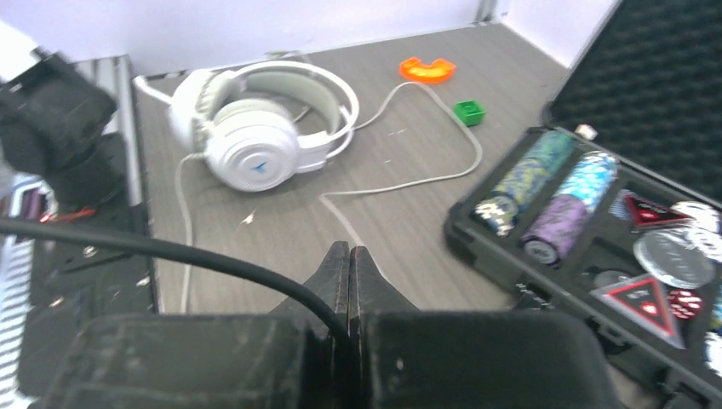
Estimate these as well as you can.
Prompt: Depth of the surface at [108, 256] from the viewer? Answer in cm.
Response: The surface at [108, 256] sits about 36 cm away.

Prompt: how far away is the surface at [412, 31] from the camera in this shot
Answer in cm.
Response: Around 79 cm.

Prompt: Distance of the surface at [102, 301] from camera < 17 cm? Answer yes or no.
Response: No

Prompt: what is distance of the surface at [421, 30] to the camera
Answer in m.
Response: Maybe 0.80 m.

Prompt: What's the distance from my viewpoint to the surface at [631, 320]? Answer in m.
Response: Its depth is about 0.30 m.

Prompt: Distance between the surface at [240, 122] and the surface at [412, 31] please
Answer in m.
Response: Looks like 0.57 m.

